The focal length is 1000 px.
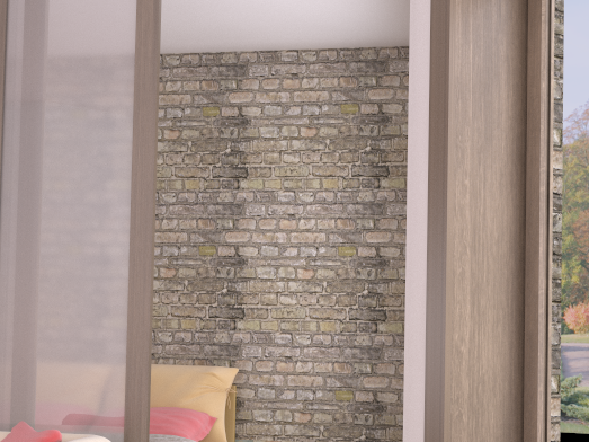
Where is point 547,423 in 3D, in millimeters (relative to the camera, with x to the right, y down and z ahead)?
(966, 770, 3761)

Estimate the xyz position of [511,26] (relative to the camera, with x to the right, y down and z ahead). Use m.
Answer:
(0.86, -0.76, 4.03)

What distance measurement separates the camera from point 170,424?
6.33 m

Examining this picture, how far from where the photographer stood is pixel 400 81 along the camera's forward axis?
704 cm

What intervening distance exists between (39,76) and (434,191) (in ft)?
5.96

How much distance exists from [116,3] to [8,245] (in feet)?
3.75

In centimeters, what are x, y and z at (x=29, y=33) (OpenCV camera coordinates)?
(-116, -82, 446)

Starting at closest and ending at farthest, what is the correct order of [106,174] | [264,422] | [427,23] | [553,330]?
[553,330] < [427,23] < [106,174] < [264,422]

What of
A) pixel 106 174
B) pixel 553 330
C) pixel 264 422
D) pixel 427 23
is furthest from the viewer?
pixel 264 422

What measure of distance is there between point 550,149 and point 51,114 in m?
2.11

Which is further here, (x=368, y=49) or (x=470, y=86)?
(x=368, y=49)

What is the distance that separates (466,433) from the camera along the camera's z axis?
373cm

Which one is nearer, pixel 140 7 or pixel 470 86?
pixel 470 86

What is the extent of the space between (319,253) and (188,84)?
1563 mm

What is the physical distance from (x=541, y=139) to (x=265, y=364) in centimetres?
350

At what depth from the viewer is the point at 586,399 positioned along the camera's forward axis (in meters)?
3.61

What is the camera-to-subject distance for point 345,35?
6868 millimetres

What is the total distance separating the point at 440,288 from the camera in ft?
12.4

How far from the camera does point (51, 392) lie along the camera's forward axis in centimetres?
423

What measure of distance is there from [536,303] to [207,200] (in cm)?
370

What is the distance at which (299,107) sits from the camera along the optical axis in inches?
281

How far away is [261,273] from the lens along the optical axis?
277 inches

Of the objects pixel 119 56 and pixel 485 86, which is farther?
pixel 119 56
